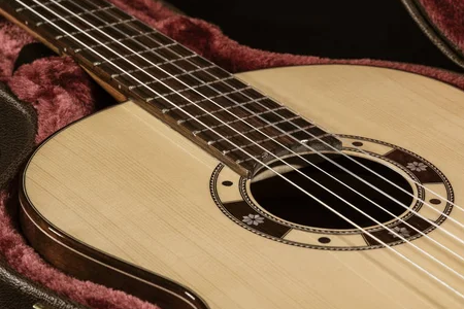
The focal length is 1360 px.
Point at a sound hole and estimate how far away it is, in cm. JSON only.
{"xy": [332, 192], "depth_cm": 70.8}
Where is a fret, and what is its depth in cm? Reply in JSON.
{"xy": [259, 155], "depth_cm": 71.7}
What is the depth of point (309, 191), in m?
0.711
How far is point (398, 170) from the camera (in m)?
0.724
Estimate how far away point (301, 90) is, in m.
0.806
